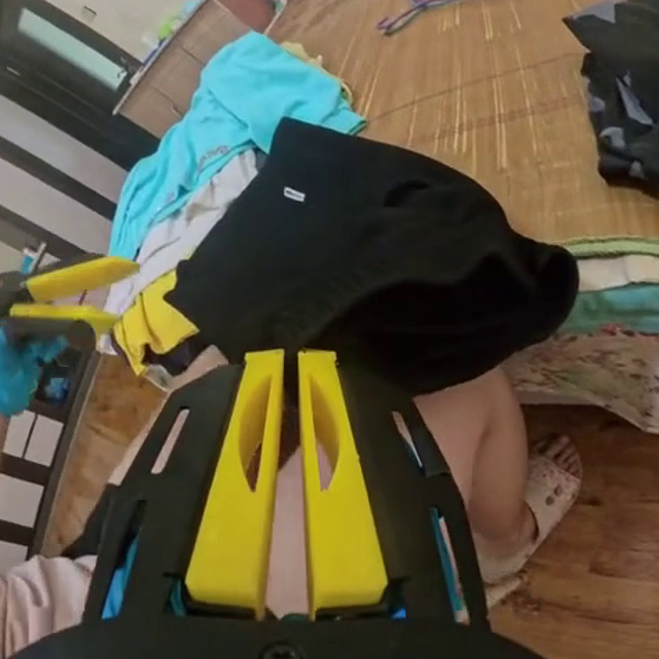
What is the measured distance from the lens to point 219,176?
2.273 ft

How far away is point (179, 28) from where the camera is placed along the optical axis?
1662 mm

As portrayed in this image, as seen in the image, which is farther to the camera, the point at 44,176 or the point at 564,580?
the point at 44,176

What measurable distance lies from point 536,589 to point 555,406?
37.5 cm

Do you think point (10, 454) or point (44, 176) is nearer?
point (10, 454)

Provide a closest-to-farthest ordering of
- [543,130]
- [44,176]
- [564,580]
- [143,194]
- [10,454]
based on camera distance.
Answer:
[543,130]
[564,580]
[143,194]
[10,454]
[44,176]

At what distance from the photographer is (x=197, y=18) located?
1.61 metres

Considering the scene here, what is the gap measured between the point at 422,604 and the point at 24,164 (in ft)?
12.61

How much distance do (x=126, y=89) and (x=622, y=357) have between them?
11.681 feet

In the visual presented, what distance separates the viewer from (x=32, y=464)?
2.44 m

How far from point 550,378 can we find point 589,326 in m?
0.21

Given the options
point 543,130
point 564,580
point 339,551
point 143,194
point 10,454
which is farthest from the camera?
point 10,454

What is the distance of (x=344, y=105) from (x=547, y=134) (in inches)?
14.55

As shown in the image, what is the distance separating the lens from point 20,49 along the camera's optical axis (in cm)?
207.4

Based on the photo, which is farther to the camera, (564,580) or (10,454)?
(10,454)

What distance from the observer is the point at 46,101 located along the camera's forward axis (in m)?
2.54

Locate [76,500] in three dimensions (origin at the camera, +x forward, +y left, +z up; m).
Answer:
(2.235, 1.802, -1.227)

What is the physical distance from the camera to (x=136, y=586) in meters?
0.05

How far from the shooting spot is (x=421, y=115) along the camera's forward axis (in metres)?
0.49

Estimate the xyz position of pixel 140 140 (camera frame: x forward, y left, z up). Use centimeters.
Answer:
(302.5, 165.7, 174.8)

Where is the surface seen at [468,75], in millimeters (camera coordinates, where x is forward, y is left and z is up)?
(471, -205, 357)

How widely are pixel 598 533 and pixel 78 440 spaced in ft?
10.95

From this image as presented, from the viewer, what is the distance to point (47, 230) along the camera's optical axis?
105.25 inches
